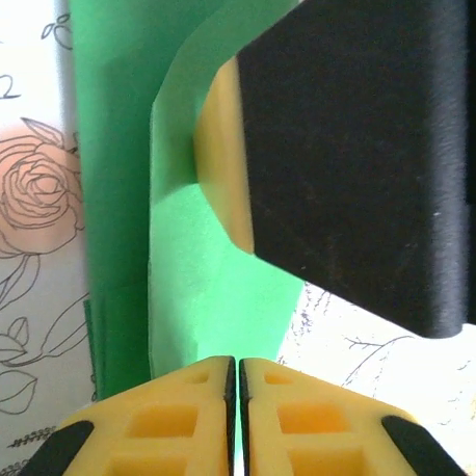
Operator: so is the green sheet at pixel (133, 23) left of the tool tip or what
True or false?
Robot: True.
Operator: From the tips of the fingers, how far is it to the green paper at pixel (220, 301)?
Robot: 31mm.
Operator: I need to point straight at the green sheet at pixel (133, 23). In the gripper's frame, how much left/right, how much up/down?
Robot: 27mm to the left / 74mm up.
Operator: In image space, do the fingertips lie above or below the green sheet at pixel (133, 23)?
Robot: Below.
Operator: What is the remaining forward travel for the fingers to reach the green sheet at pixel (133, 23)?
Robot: 48mm.
